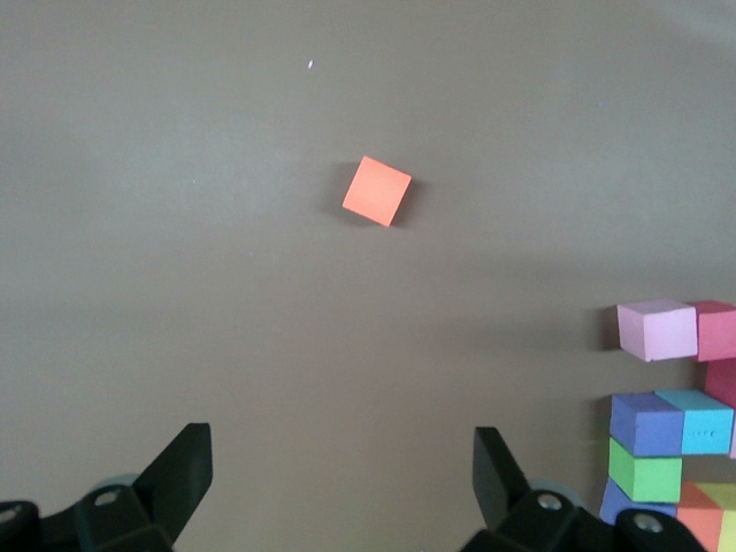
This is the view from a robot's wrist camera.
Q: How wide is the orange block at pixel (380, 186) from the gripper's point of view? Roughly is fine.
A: A gripper closing on the orange block at pixel (380, 186) needs an opening of about 6 cm.
